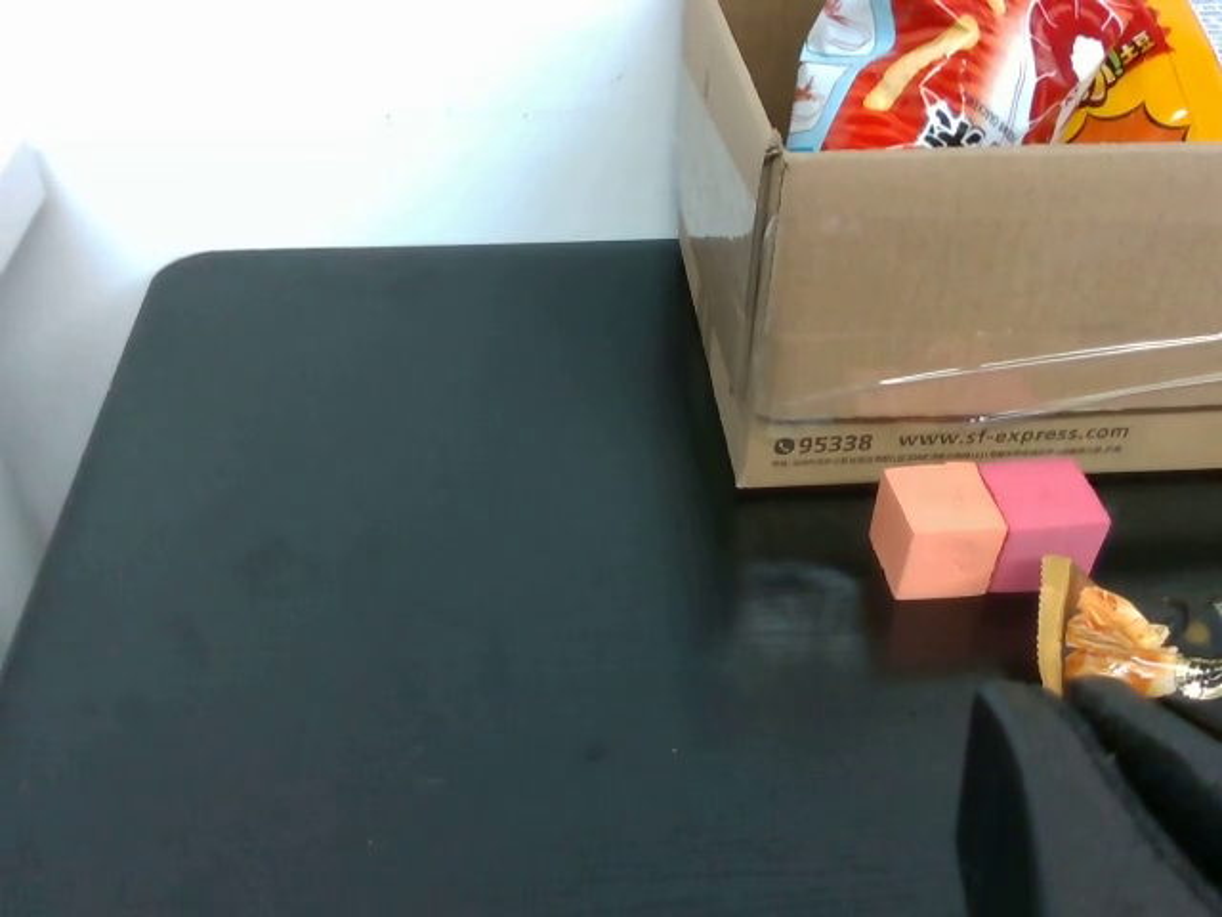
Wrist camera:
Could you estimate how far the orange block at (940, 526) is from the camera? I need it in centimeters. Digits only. 41.8
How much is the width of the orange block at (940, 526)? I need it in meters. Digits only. 0.051
